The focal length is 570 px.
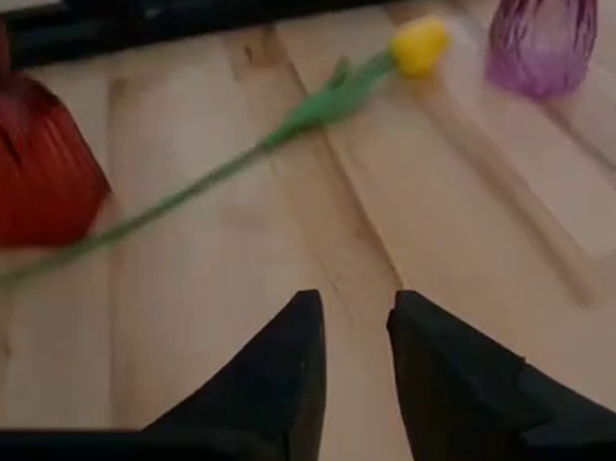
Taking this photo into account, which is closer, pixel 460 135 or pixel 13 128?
pixel 13 128

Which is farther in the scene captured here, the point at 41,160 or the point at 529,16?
the point at 529,16

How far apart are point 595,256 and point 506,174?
0.069 m

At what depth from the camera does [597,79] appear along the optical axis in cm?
38.4

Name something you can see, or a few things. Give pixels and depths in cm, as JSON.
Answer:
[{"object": "red vase", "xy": [14, 162], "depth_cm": 27.3}]

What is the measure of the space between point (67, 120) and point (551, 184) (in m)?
0.261

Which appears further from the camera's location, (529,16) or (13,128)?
(529,16)

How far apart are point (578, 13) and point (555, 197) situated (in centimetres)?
12.8

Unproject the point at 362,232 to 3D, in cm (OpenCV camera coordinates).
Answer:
(2.8, 0.1, 29.9)

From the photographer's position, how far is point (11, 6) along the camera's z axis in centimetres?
47.7

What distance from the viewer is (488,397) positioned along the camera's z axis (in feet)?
0.214

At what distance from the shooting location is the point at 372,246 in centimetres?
29.1

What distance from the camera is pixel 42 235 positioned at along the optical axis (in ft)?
0.973

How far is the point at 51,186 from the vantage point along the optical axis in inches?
11.26

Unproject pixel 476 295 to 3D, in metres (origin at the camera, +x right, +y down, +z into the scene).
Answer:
(0.078, 0.030, 0.267)

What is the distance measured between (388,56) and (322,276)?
7.40 inches

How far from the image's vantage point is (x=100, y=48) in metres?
0.447

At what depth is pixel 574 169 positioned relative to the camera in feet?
1.059
